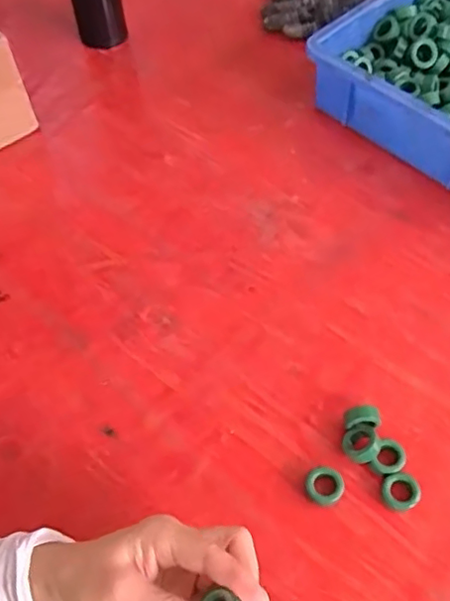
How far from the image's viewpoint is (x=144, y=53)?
0.793 metres

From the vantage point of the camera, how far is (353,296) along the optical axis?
0.555 meters

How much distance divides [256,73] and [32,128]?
28.3 centimetres

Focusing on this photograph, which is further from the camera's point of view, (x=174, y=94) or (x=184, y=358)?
(x=174, y=94)

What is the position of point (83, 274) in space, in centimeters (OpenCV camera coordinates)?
(-13.5, -1.9, 58.0)

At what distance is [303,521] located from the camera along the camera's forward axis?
0.432 meters

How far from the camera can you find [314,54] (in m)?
0.667

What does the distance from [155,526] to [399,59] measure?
60.2cm

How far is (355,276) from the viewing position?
22.44 inches

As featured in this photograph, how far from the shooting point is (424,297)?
0.555 metres

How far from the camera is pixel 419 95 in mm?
638

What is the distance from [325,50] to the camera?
67.2cm

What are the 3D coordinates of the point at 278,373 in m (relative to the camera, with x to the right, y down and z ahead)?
(0.050, 0.070, 0.507)

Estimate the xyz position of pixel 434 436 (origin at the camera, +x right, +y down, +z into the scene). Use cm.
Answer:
(18.5, 12.2, 46.9)

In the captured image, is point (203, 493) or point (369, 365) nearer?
point (203, 493)

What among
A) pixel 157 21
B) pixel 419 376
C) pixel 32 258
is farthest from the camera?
pixel 157 21

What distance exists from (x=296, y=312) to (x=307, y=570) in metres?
0.240

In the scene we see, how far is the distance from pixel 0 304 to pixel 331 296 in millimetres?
318

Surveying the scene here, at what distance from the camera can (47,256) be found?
600 millimetres

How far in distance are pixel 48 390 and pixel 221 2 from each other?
0.622 m

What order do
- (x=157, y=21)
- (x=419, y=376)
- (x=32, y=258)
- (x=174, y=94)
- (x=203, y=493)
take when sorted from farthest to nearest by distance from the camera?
(x=157, y=21)
(x=174, y=94)
(x=32, y=258)
(x=419, y=376)
(x=203, y=493)

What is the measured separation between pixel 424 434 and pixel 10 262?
433 mm

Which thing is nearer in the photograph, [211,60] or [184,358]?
[184,358]
